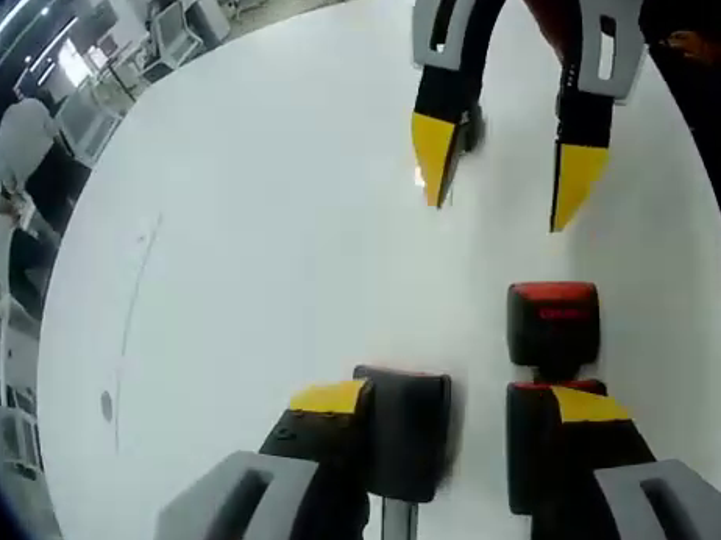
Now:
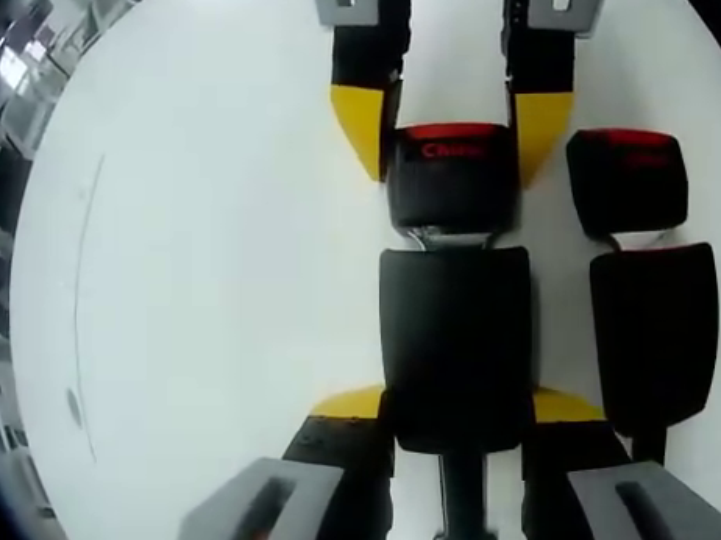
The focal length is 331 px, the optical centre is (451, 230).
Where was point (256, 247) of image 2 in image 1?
[272, 332]
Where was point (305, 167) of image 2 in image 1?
[311, 282]
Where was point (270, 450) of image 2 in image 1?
hidden
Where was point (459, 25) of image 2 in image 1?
hidden
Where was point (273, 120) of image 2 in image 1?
[293, 237]
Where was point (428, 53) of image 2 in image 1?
[412, 197]
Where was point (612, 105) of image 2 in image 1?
[558, 249]
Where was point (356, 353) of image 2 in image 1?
hidden
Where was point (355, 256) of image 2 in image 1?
[336, 353]
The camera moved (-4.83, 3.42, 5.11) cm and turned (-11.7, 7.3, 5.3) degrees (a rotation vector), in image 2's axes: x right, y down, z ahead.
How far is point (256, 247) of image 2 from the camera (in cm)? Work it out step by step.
Same point in image 1: (272, 332)
Lens distortion: too large to triangulate
Estimated depth ≈ 14.0 cm
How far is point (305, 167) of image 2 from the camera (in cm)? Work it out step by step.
Same point in image 1: (311, 282)
Lens distortion: too large to triangulate
Estimated depth ≈ 15.1 cm
